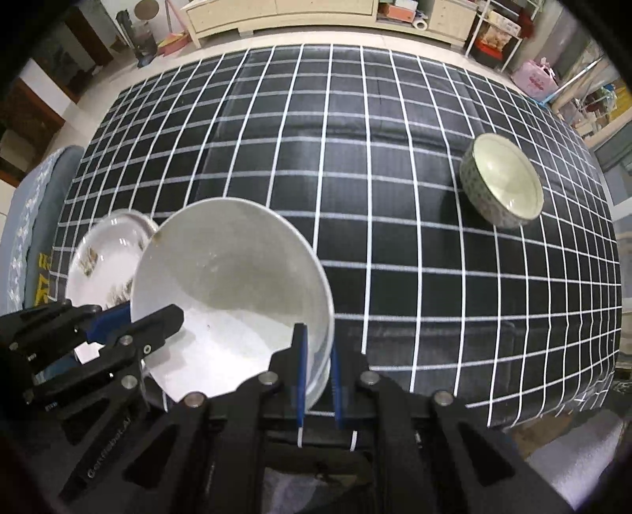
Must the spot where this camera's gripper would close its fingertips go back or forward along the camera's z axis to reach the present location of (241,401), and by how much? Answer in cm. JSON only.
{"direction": "back", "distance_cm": 6.6}

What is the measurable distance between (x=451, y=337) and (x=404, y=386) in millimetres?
70

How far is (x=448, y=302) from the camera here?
0.731ft

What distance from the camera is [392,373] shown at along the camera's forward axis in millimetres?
212

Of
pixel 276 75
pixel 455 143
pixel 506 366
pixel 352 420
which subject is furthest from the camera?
pixel 276 75

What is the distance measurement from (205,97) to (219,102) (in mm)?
42

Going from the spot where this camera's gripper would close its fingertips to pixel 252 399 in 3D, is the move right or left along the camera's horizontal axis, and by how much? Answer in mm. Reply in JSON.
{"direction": "left", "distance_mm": 21}

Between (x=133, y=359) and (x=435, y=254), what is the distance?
26.3 centimetres

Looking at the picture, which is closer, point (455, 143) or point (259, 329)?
point (259, 329)

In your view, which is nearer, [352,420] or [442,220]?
[352,420]

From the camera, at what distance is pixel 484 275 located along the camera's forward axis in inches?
8.85

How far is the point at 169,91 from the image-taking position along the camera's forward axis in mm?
303

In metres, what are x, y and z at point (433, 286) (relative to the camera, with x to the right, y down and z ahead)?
(0.118, 0.018, 0.226)

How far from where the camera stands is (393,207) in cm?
24.2

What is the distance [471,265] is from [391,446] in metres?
0.24

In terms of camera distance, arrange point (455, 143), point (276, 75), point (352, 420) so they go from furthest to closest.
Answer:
point (276, 75), point (455, 143), point (352, 420)

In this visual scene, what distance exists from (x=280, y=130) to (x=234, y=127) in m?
0.07

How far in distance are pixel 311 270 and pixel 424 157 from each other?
230 millimetres

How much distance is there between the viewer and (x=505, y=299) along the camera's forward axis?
0.22 meters

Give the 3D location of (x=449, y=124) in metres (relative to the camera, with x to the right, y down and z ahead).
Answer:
(0.188, -0.204, 0.261)

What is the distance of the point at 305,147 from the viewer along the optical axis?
0.26m

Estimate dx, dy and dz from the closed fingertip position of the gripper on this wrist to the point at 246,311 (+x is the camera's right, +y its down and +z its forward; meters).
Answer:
(-0.052, -0.006, 0.037)

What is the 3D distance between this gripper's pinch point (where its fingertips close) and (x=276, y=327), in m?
0.05

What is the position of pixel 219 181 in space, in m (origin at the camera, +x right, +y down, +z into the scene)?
(-0.116, -0.102, 0.257)

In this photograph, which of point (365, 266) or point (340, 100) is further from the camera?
point (340, 100)

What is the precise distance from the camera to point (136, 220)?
0.700 ft

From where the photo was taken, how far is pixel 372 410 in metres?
0.07
